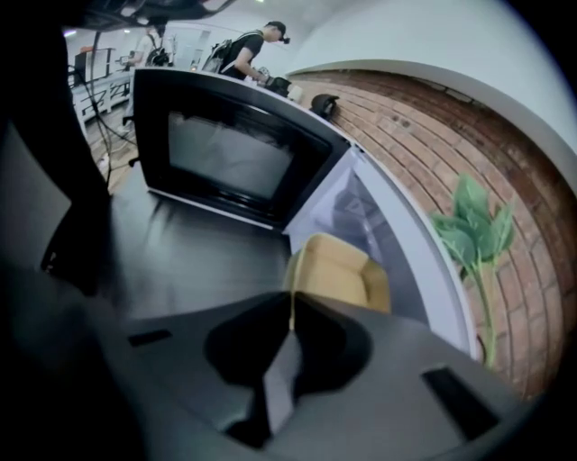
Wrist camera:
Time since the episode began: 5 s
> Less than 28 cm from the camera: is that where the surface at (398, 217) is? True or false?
true
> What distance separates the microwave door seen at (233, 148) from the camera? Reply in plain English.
18.6 cm or so.
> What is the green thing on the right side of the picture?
A leafy plant sprig
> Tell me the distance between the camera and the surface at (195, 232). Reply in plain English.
Its depth is about 23.6 cm.
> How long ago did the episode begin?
The episode began 5 seconds ago.
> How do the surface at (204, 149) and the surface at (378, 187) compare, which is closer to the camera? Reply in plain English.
The closer one is the surface at (378, 187).
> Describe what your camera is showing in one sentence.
My gripper is holding a yellowish box-shaped container at the opening of a microwave with its door open, with a leafy plant against a brick wall on the right and people in the background.
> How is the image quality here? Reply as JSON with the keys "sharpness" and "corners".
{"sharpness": "somewhat blurry", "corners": "dark"}
